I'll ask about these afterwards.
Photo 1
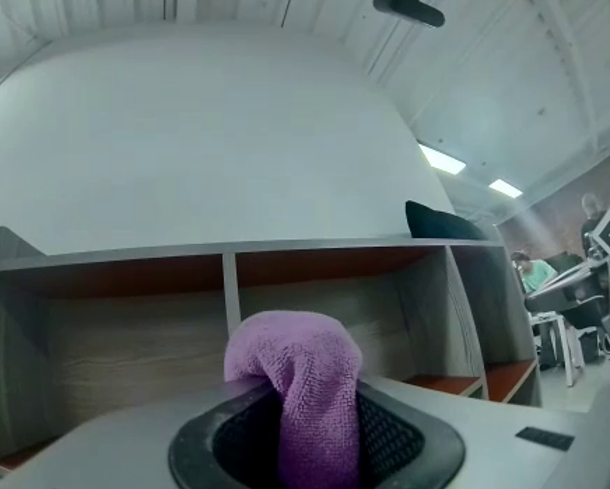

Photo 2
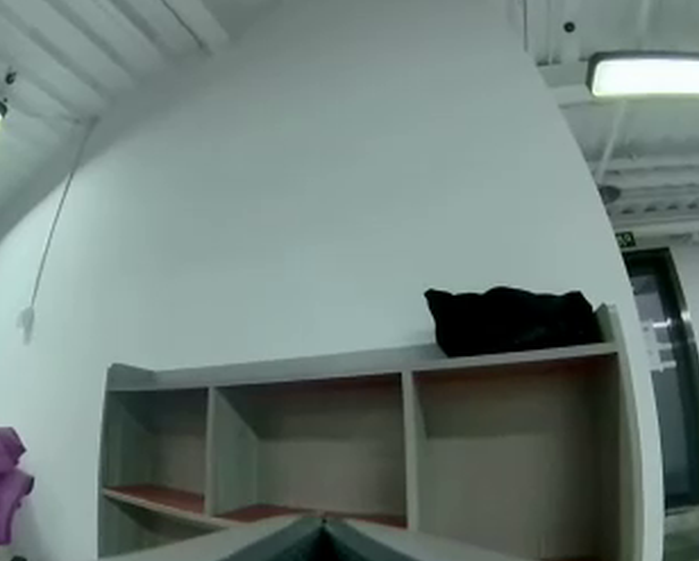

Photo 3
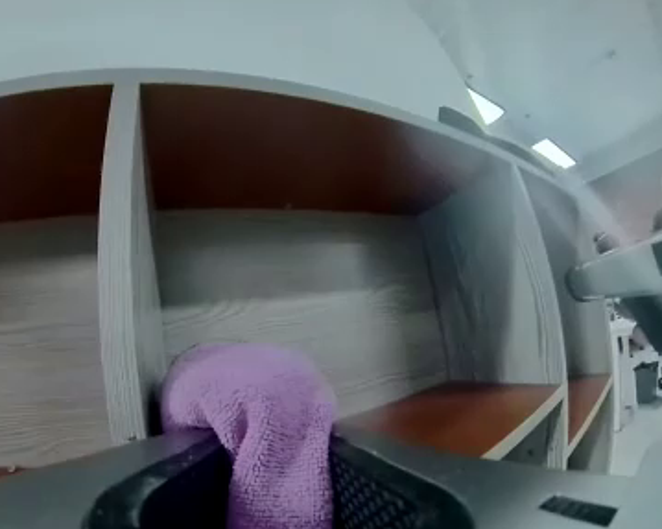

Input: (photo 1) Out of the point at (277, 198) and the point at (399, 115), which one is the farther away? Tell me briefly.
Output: The farther one is the point at (399, 115).
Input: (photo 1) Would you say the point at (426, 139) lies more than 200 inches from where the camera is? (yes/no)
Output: No.
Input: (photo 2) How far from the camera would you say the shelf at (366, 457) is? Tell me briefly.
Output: Its depth is about 19.6 inches.
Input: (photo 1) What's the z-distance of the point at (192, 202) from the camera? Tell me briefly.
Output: The camera is 13.5 inches from the point at (192, 202).
